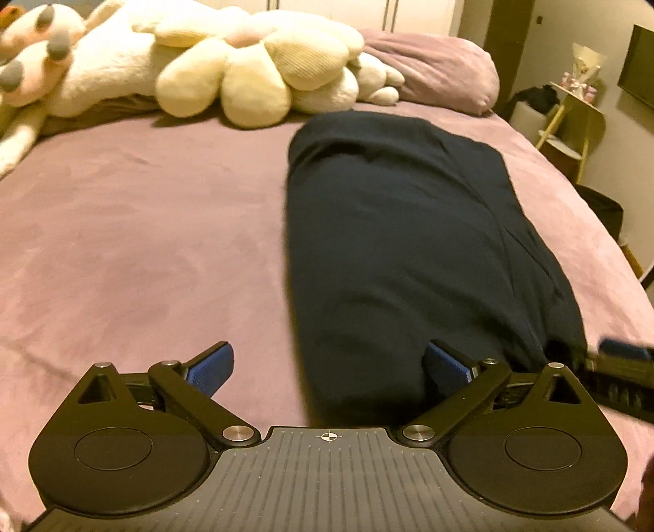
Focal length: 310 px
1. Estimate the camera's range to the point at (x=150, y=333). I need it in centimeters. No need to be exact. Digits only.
24
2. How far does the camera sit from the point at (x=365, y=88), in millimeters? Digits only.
685
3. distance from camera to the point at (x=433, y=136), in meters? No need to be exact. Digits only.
0.29
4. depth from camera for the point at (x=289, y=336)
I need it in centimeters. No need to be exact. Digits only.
25
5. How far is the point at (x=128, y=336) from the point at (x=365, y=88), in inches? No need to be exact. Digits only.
30
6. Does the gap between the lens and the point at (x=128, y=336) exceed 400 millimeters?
no
